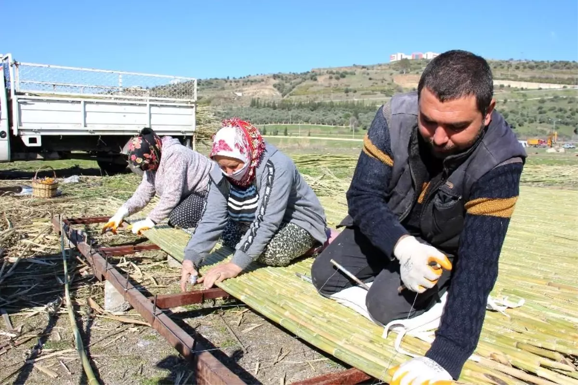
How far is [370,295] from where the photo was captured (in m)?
2.23

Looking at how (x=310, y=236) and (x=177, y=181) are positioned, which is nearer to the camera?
(x=310, y=236)

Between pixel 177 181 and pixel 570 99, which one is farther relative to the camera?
pixel 570 99

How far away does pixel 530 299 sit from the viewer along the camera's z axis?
255 cm

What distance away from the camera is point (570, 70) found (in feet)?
196

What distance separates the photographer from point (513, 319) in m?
2.26

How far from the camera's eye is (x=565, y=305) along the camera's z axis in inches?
96.6

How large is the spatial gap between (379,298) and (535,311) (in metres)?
0.84

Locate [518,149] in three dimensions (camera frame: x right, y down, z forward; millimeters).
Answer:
(886, -167, 1866)

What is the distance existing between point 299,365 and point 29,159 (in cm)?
868

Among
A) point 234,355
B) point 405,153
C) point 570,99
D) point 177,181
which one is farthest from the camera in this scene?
point 570,99

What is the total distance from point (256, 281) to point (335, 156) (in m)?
7.87

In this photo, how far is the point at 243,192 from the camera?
3062 millimetres

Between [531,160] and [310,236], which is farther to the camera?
[531,160]

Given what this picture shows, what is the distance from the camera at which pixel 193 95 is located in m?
11.3

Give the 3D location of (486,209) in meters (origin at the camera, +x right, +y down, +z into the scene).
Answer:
(0.75, 0.06, 1.85)

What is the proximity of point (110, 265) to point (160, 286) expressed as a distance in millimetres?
549

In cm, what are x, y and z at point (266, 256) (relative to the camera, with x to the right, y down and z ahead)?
(-14, 39, 296)

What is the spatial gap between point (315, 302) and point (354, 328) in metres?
0.35

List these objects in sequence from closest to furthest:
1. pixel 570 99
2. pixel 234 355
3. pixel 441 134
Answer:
pixel 441 134, pixel 234 355, pixel 570 99

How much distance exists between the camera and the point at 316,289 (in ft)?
8.66

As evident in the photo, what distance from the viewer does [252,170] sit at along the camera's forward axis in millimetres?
2875

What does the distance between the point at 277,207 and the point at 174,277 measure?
133 cm
